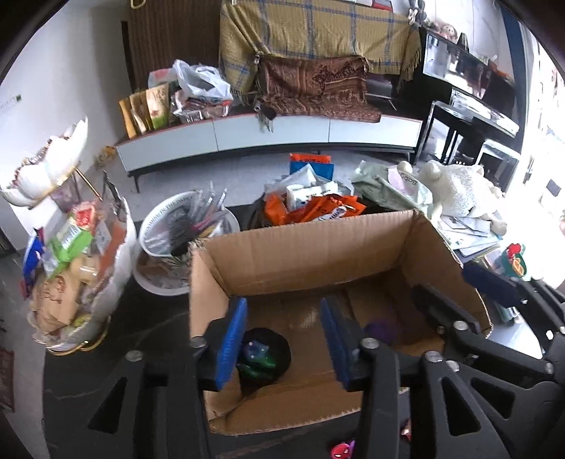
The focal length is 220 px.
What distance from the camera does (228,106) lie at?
99.4cm

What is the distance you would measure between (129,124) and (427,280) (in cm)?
152.3

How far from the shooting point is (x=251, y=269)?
20.1 centimetres

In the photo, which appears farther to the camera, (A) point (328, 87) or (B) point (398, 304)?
(A) point (328, 87)

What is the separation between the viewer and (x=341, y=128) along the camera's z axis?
110.4 centimetres

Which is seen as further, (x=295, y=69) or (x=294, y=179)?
(x=295, y=69)

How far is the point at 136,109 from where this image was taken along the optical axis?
888 millimetres

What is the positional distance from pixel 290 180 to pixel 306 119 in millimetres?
963

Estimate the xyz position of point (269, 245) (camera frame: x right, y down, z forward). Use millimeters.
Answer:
(-12, 0, 188)

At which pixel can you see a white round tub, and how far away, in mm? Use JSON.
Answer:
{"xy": [155, 244], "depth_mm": 292}

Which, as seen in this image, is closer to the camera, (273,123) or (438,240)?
(438,240)

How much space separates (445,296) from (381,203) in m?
0.26

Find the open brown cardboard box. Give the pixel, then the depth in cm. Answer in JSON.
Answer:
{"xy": [318, 254], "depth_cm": 20.3}

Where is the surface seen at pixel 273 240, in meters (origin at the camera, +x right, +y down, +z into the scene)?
(-0.008, -0.004, 0.186)

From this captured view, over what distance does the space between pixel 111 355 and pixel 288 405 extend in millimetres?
310

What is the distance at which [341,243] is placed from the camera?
0.20 meters

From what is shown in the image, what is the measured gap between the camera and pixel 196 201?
34.1 centimetres

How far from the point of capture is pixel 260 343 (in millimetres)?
196

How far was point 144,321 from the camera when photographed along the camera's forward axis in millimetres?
279

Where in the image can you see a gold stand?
[94,344]
